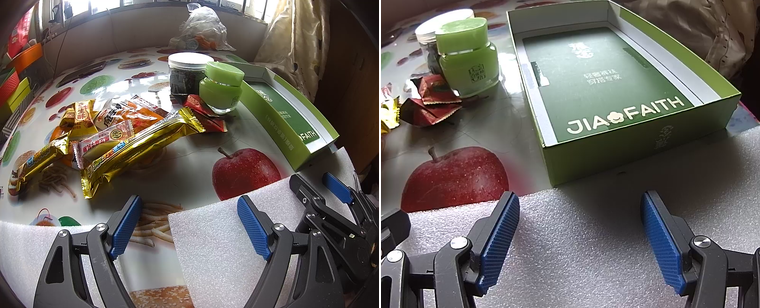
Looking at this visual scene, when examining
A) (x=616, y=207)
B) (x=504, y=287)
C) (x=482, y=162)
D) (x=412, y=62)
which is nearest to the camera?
(x=504, y=287)

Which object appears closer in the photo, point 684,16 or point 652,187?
point 652,187

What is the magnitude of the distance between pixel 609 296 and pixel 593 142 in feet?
0.255

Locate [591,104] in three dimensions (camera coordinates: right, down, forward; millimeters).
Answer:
(17, -39, 183)

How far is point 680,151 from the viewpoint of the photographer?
0.487ft

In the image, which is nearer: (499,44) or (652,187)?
(652,187)

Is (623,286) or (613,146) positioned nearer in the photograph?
(623,286)

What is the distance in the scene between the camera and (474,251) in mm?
73

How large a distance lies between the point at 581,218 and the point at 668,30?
59.8cm

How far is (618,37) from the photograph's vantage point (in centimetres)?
26.4

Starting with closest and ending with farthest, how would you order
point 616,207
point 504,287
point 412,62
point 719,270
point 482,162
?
point 719,270
point 504,287
point 616,207
point 482,162
point 412,62

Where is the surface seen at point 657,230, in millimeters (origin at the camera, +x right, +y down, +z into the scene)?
(36, 32, 90)

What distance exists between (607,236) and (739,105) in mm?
185

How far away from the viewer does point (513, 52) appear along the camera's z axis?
0.253 metres

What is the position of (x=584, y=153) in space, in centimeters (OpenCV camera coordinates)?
(0.7, 0.0, 12.4)

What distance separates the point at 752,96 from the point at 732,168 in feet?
2.333

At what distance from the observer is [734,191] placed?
12.4 centimetres

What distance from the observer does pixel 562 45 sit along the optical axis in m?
0.253

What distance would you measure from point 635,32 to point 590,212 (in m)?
0.225

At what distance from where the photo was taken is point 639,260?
0.107 metres

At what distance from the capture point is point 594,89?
0.196 m

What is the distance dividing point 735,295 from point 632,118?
5.60 inches

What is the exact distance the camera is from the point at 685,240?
0.245 ft
